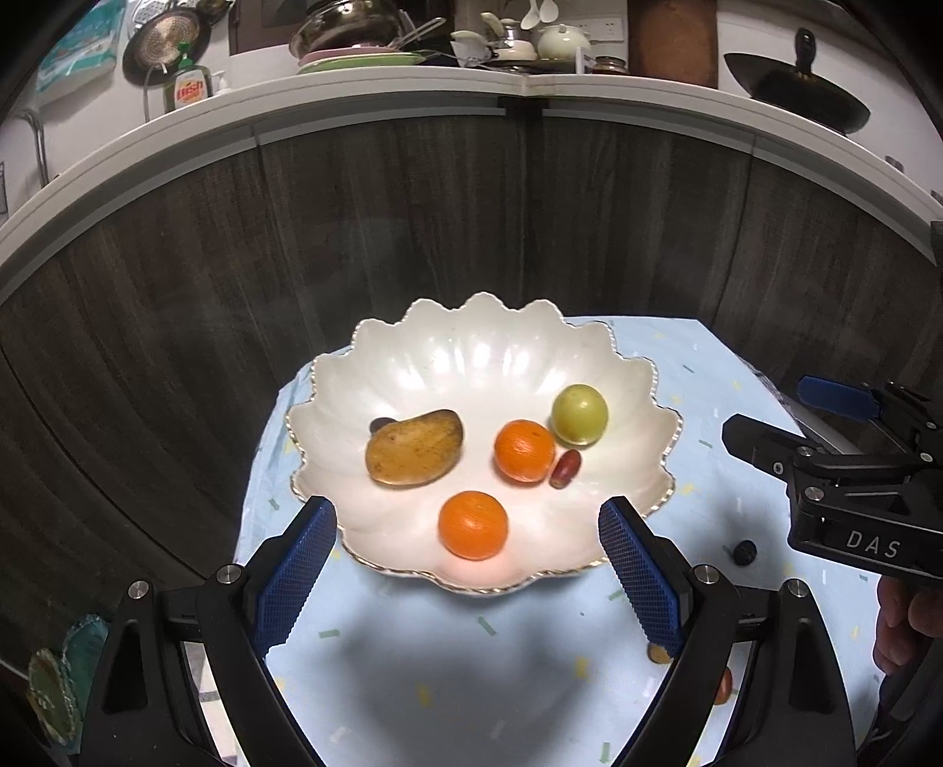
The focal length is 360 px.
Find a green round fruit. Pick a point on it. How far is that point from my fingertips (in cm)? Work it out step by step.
Where the fingertips would meet: at (465, 496), depth ≈ 13.1 cm
Green round fruit: at (581, 411), depth ≈ 26.8 cm
Forward = object depth − fingertip depth = 26.8 − 13.1 = 13.7 cm
Right of the fingertips ≈ 8.9 cm
Down from the fingertips ≈ -2.8 cm
Distance = √(forward² + right² + down²) = √(13.7² + 8.9² + (-2.8)²) = 16.6 cm
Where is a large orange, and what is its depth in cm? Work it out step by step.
Pixel: (472, 520)
Opposite edges: (438, 525), (508, 525)
Span in pixels = 508 − 438 = 70 px
True span ≈ 4.3 cm
Depth = focal length × true span ÷ span in pixels = 360 × 4.3 ÷ 70 = 22.1 cm
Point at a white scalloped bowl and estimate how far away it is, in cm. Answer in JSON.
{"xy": [493, 363], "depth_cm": 35.5}
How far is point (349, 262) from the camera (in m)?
0.44
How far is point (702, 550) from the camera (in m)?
0.21
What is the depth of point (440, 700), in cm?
16.0
